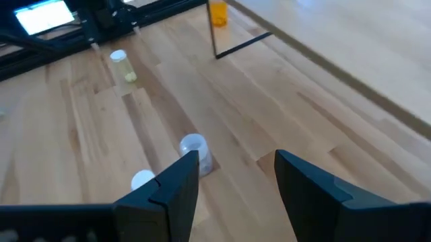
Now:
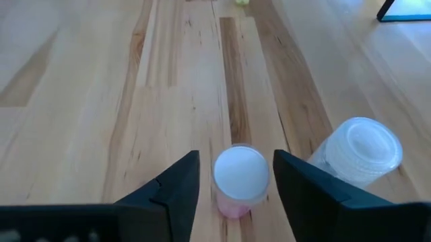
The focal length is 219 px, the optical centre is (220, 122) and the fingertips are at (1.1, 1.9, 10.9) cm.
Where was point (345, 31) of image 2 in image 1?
[199, 74]
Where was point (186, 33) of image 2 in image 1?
[103, 117]
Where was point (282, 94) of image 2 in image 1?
[171, 130]
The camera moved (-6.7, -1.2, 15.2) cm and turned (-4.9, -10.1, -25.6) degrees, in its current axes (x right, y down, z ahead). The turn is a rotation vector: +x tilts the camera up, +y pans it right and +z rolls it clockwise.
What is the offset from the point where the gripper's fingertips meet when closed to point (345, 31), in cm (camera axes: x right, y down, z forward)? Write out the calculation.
Same point in image 1: (199, 74)
Lens distortion: small
Corrected for the turn = (199, 74) rotated by (4.9, 10.1, 25.6) degrees = (264, 58)
Parallax in x = 264 - 345 = -81 px
Pixels from centre = 264 - 220 = 44 px
Depth = (focal length * move right - pixels from centre * move ahead) / parallax = (219 * (-6.7) - 44 * 15.2) / (-81) = (-1467.3 - 668.8) / (-81) = -2136.1 / (-81) = 26.4 cm
Right of the camera = (x - centre x) * depth / focal length = (345 - 220) * 26.4 / 219 = 15.1 cm
Down from the camera = (y - centre y) * depth / focal length = (31 - 122) * 26.4 / 219 = -11.0 cm
From the fingertips = (right, down, depth) - fingertips = (15.1, -11.0, 26.4) - (1.1, 1.9, 10.9) = (14.0, -12.9, 15.5) cm
Between the fingers? no
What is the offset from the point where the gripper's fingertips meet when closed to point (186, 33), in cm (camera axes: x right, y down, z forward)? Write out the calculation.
Same point in image 1: (103, 117)
Lens distortion: small
Corrected for the turn = (103, 117) rotated by (4.9, 10.1, 25.6) degrees = (163, 60)
Parallax in y = 60 - 33 = 27 px
Pixels from centre = 60 - 122 = -62 px
Depth = (focal length * move down - pixels from centre * move ahead) / parallax = (219 * (-1.2) - (-62) * 15.2) / 27 = (-262.8 - (-942.4)) / 27 = 679.6 / 27 = 25.2 cm
Right of the camera = (x - centre x) * depth / focal length = (186 - 220) * 25.2 / 219 = -3.9 cm
Down from the camera = (y - centre y) * depth / focal length = (33 - 122) * 25.2 / 219 = -10.2 cm
From the fingertips = (right, down, depth) - fingertips = (-3.9, -10.2, 25.2) - (1.1, 1.9, 10.9) = (-5.0, -12.1, 14.3) cm
Between the fingers? no
